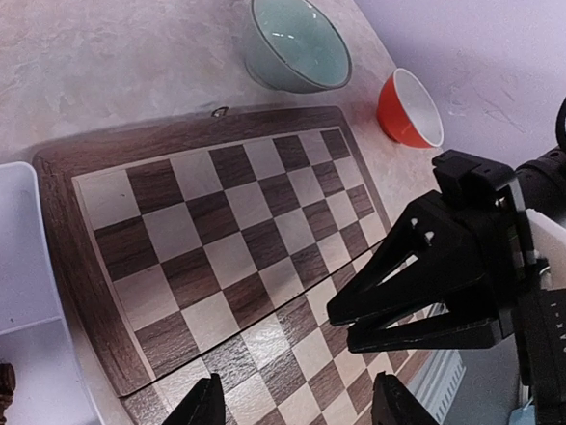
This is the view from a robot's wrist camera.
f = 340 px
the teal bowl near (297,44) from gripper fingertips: 32.4 cm
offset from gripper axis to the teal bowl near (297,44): right 0.4 cm and up 11.2 cm
